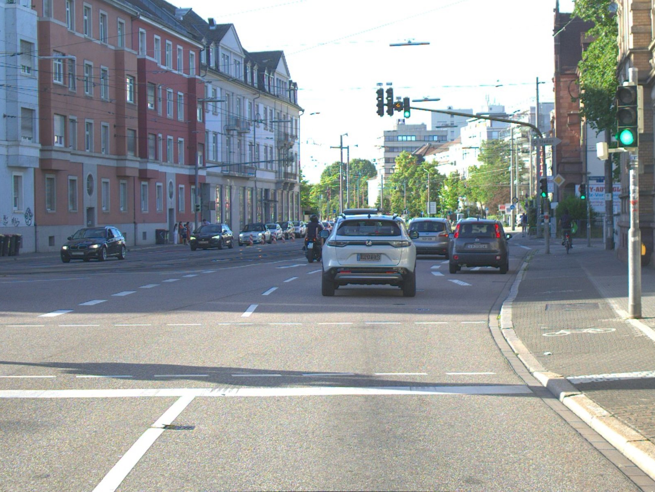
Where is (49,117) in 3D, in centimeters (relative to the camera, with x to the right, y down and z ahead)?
(-1429, -655, 7205)

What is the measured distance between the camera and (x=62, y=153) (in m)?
74.4

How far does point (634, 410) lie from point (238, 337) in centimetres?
737

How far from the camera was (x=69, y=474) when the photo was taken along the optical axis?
323 inches

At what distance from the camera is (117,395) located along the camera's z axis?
11679 mm

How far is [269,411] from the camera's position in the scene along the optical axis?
429 inches

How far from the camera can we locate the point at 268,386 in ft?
41.1

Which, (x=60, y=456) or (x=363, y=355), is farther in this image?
(x=363, y=355)

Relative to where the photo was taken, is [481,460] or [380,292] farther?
[380,292]

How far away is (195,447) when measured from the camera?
363 inches

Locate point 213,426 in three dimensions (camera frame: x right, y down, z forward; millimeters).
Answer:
(-824, 1294, 10173)

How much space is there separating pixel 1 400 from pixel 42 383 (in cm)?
115

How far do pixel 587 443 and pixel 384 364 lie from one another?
4759 mm

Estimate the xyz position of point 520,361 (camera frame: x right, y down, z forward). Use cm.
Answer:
(206, 122, 1498)

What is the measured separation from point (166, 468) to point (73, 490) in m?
0.81

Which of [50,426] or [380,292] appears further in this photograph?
[380,292]

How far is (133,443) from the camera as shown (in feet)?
30.7

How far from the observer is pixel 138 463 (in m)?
8.55

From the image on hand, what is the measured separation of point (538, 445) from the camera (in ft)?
31.5

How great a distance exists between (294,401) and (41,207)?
206 ft

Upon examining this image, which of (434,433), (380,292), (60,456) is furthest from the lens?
(380,292)

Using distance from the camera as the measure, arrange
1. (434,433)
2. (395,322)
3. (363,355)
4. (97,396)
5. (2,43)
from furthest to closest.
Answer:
(2,43), (395,322), (363,355), (97,396), (434,433)

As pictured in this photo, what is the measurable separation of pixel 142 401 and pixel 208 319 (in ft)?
27.9
